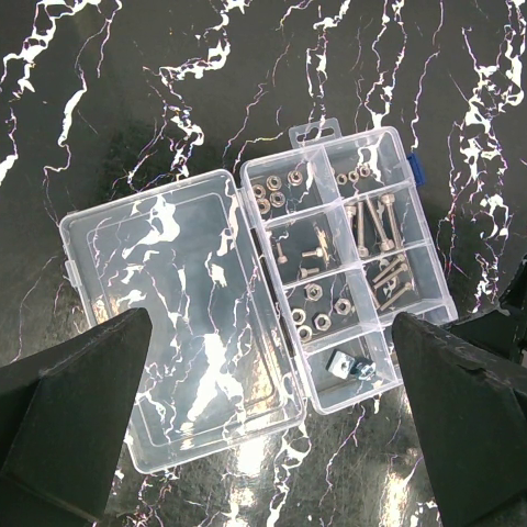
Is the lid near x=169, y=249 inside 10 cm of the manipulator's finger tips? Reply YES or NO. NO
